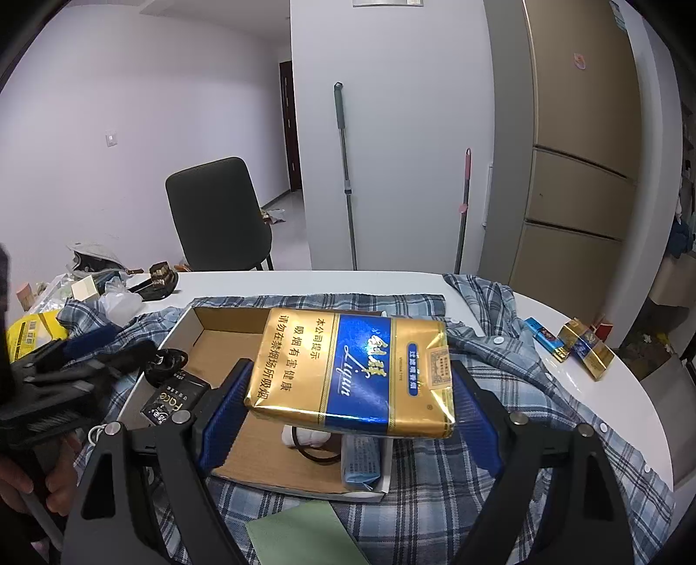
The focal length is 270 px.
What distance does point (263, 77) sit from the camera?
2571mm

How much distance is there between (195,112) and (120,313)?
2366 mm

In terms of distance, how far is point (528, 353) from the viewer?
23.1 cm

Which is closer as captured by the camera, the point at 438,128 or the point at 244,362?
the point at 244,362

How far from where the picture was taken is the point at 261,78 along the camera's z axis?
100.14 inches

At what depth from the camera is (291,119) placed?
3324 mm

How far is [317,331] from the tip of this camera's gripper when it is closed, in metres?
0.03

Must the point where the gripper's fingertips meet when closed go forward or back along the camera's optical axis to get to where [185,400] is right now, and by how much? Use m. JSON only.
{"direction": "forward", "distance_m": 0.056}

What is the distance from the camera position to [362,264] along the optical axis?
1.49 m

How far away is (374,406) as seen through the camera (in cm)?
9.5

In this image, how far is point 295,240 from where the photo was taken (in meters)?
2.49

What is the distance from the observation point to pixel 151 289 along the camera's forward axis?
411 millimetres

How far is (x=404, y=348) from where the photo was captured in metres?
0.11

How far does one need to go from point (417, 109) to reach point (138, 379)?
1311mm

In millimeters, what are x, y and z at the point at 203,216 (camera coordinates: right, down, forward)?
(-579, -300, 940)

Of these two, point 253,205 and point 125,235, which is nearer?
point 253,205

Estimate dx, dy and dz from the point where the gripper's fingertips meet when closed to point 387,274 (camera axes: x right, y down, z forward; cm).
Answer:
(6.5, -6.2, 30.1)

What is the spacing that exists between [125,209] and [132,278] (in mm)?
1433

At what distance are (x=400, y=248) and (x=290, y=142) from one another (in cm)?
314.3

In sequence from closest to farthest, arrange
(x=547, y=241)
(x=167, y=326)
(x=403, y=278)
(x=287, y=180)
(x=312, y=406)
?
1. (x=312, y=406)
2. (x=167, y=326)
3. (x=403, y=278)
4. (x=547, y=241)
5. (x=287, y=180)

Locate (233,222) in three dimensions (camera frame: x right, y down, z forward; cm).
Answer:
(-47.0, -28.2, 101.9)

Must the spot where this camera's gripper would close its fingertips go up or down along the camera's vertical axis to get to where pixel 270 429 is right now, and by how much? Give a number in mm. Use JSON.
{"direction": "down", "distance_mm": 87}

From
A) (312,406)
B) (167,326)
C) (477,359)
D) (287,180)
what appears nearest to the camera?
(312,406)

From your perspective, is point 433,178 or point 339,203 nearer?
point 433,178

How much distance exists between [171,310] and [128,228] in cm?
167.5

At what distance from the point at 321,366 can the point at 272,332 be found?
0.095 feet

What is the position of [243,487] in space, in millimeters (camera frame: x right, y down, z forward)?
(-83, 159, 161)
